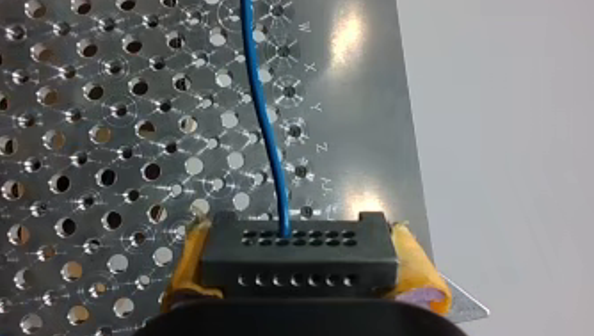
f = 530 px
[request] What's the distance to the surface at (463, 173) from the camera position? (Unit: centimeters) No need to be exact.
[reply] 29 cm
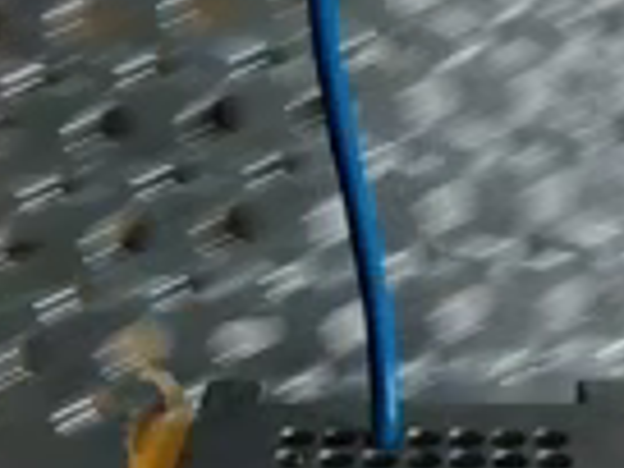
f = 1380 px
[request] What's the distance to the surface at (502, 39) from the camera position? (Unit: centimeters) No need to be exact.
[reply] 25 cm
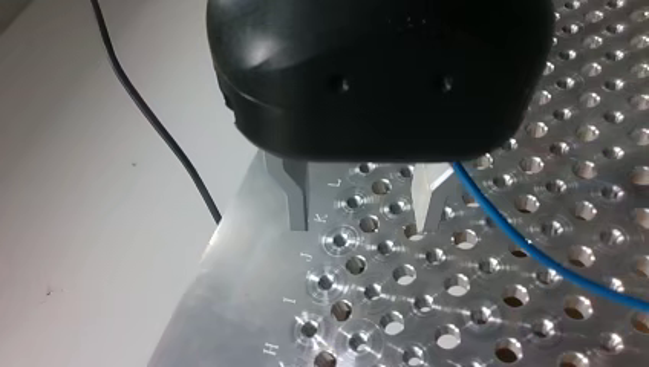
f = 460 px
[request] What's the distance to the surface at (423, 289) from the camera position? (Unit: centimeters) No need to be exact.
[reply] 18 cm
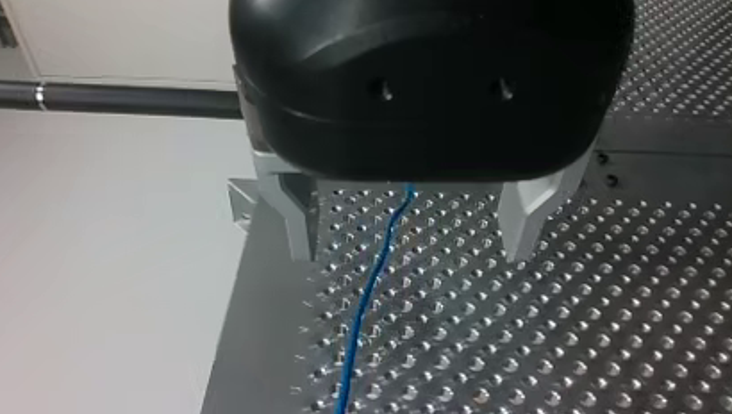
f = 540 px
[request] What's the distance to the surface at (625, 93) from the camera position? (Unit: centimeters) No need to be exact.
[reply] 55 cm
